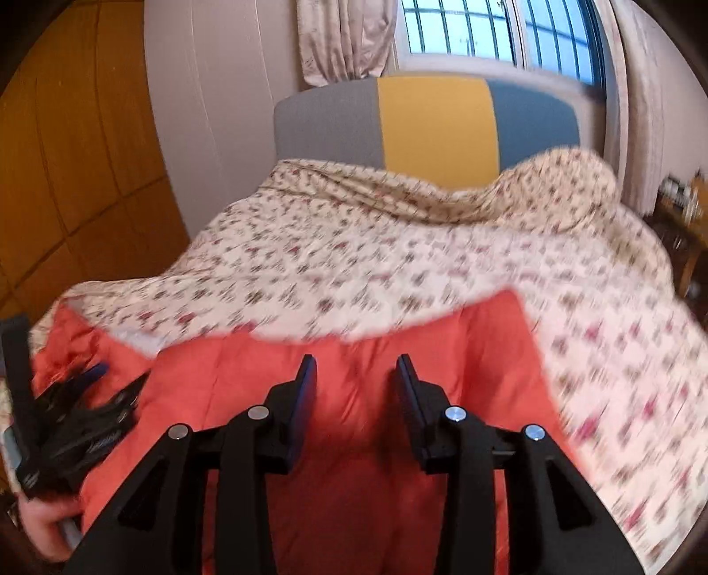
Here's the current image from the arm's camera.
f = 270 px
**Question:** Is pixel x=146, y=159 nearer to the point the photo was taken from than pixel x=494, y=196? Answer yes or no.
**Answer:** No.

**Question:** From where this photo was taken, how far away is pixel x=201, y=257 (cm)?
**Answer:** 54.8 centimetres.

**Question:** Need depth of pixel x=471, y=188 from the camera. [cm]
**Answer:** 74.8 centimetres.

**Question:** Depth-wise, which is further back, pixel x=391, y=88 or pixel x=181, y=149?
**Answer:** Pixel x=181, y=149.

